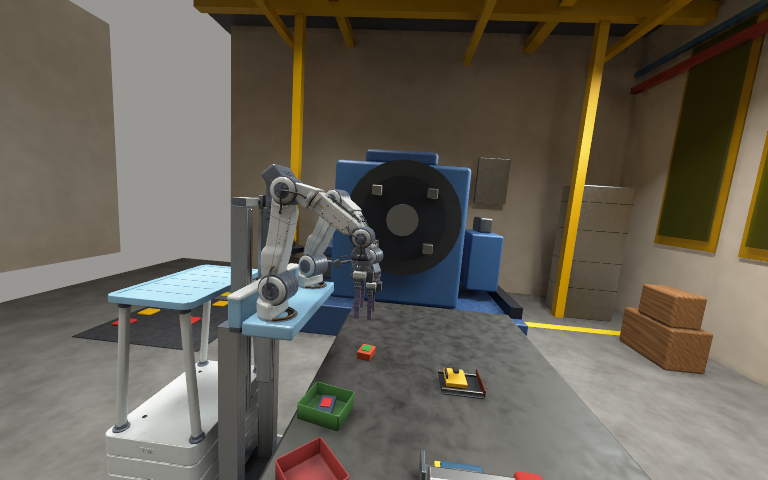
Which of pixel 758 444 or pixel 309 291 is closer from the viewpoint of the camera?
pixel 309 291

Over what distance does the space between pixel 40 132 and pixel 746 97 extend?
32.289ft

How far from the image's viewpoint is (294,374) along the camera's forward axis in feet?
8.26

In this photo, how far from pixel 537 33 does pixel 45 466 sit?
6564 mm

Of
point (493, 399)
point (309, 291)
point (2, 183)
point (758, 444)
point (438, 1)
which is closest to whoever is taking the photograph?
point (493, 399)

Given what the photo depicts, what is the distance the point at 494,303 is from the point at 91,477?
3651 mm

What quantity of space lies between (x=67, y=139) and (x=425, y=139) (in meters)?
6.44

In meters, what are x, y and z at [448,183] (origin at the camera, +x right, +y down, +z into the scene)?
(0.670, -0.587, 3.048)

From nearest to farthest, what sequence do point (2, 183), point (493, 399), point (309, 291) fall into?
point (493, 399), point (309, 291), point (2, 183)

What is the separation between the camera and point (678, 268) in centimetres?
386.3

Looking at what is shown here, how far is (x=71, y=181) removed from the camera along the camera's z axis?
5.39 m

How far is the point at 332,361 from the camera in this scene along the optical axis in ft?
3.97

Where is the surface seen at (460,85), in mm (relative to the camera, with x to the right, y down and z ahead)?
(1328, -2681, 5090)

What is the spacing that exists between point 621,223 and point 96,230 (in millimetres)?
9289

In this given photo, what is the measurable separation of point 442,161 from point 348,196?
14.292 feet

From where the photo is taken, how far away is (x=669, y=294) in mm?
3029

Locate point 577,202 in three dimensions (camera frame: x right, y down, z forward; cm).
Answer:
(272.1, -52.7, 412.4)

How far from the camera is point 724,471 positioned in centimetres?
184.3

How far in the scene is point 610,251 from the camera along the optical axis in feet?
13.71

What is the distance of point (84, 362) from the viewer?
97.45 inches

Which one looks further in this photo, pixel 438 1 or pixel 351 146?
pixel 351 146

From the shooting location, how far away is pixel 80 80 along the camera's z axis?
17.732 feet

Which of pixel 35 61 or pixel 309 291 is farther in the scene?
pixel 35 61
